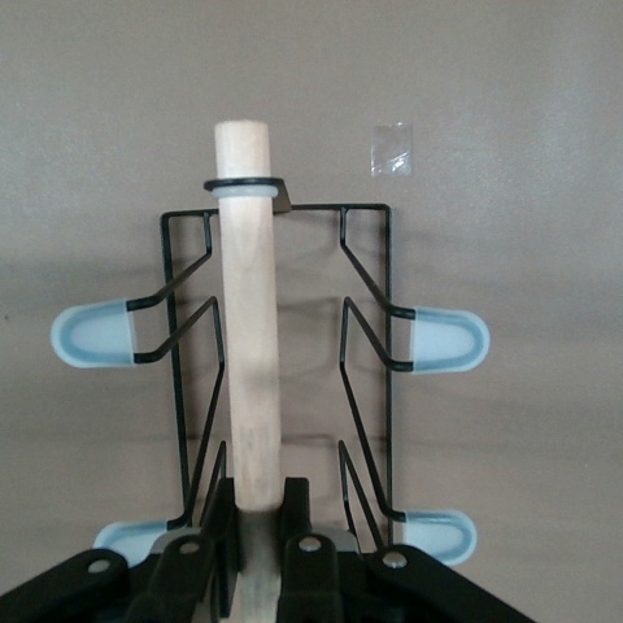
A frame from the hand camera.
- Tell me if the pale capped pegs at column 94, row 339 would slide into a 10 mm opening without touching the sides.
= Nope.
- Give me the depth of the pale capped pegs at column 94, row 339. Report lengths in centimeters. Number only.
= 14.5
